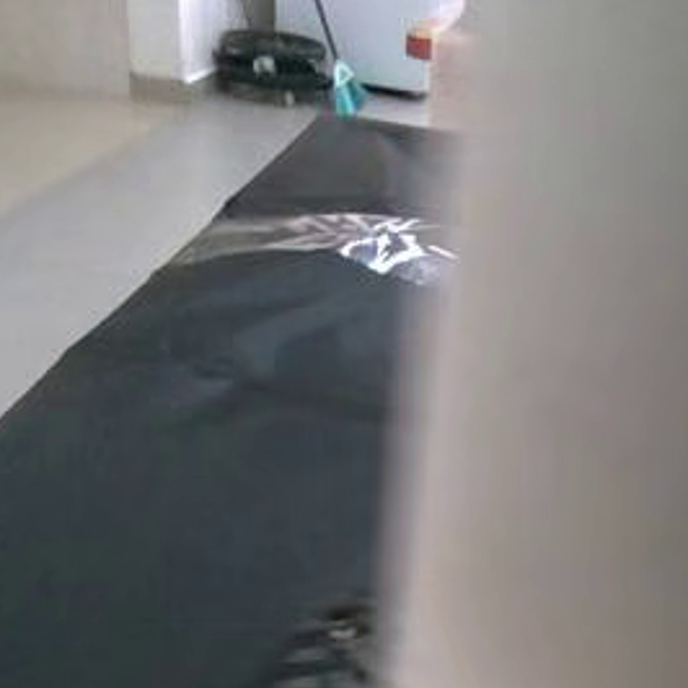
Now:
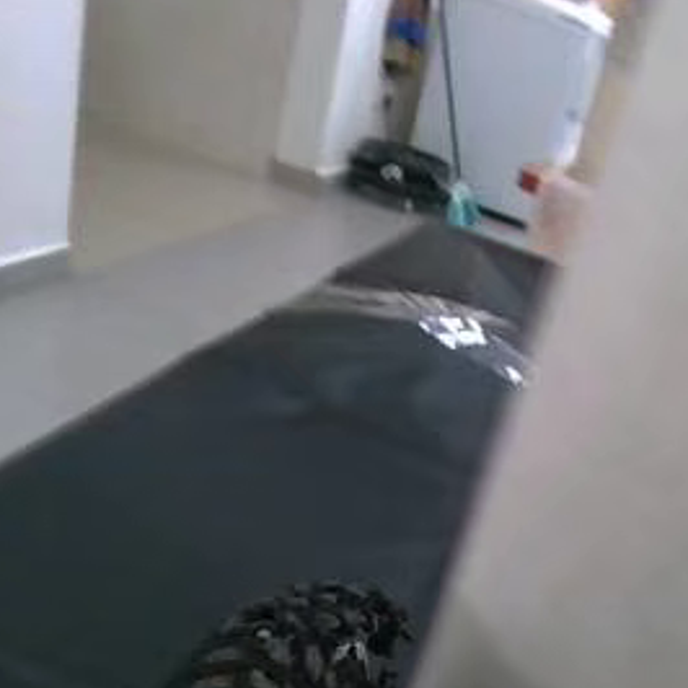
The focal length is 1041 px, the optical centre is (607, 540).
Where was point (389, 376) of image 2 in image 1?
[320, 326]
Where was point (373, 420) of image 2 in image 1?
[315, 390]
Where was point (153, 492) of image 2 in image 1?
[56, 560]
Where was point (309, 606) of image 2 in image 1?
on the gripper
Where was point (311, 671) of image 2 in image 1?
on the gripper
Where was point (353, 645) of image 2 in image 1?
on the gripper
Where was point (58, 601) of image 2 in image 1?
out of view
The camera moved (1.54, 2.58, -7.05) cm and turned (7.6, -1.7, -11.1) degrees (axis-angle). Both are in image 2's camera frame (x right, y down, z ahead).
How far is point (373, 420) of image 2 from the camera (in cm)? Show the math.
Match in image 1: (315, 390)
Lens distortion: small
With the camera's turn undone = (315, 390) rotated by (-7.6, 1.7, 11.1) degrees = (372, 480)
Shift in y = 480 − 420 = 60 px
Pixels from centre = 480 − 540 = -60 px
Depth = (focal length × move down − pixels from centre × move ahead) / shift = (1041 × 2.58 − (-60) × (-7.05)) / 60 = (2685.78 − 423) / 60 = 2262.78 / 60 = 37.7 cm
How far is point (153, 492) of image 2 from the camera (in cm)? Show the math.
Match in image 1: (56, 560)
Lens distortion: small
With the camera's turn undone = (56, 560) rotated by (-7.6, 1.7, 11.1) degrees = (86, 594)
Shift in y = 594 − 492 = 102 px
Pixels from centre = 594 − 540 = 54 px
Depth = (focal length × move down − pixels from centre × move ahead) / shift = (1041 × 2.58 − 54 × (-7.05)) / 102 = (2685.78 − (-380.7)) / 102 = 3066.48 / 102 = 30.1 cm
